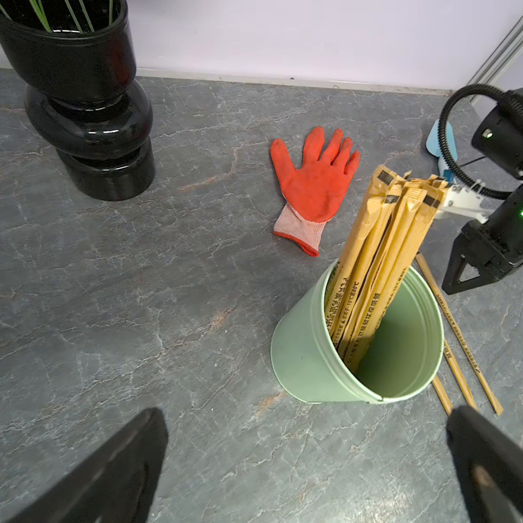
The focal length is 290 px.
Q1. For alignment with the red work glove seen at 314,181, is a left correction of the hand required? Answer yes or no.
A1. No

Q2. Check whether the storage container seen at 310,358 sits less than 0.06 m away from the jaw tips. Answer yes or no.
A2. No

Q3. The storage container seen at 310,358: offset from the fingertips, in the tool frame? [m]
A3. Right 0.007 m, then down 0.075 m, then forward 0.104 m

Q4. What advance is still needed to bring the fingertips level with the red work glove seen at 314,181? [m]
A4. 0.380 m

